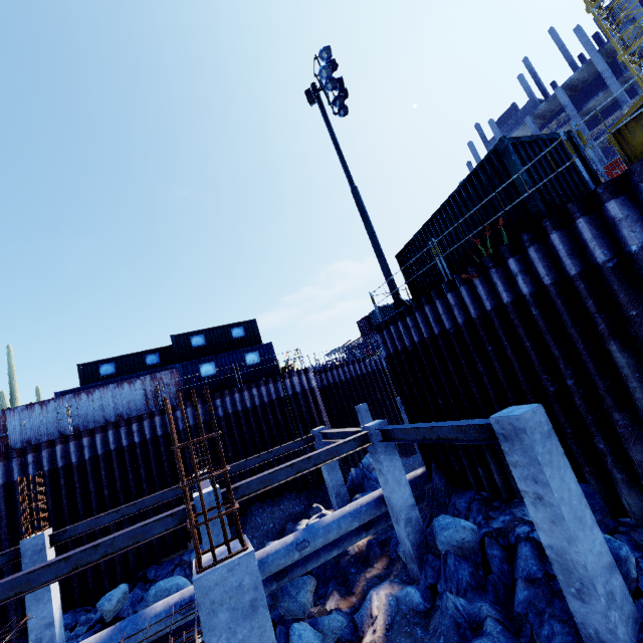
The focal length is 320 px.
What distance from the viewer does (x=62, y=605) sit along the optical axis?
12.9 m

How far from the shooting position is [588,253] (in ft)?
20.0

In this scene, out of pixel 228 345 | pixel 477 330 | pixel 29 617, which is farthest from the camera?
pixel 228 345

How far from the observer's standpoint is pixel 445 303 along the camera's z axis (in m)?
9.38

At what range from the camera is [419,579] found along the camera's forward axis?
8812 mm

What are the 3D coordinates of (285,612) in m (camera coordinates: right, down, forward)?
(-1.07, 8.76, 9.69)

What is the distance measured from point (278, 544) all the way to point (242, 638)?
24.9ft

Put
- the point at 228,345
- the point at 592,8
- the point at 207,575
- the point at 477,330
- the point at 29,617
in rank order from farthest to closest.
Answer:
1. the point at 592,8
2. the point at 228,345
3. the point at 29,617
4. the point at 477,330
5. the point at 207,575

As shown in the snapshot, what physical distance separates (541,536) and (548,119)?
185 feet

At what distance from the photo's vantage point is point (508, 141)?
7996 mm

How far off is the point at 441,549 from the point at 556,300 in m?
6.56

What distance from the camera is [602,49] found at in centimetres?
3484

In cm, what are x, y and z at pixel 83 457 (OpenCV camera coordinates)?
(-1083, 621, 1466)

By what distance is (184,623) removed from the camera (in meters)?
8.69

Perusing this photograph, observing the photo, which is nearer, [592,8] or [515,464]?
[515,464]

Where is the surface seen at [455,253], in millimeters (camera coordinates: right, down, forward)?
(4299, -2174, 10305)

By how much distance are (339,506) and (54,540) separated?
32.0 feet

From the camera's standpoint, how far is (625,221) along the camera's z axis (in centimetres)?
543

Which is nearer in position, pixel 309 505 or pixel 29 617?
pixel 29 617

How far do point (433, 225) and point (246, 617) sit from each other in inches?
432

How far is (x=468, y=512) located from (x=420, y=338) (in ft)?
16.9

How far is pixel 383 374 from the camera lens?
26219 mm

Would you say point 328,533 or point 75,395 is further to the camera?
point 75,395
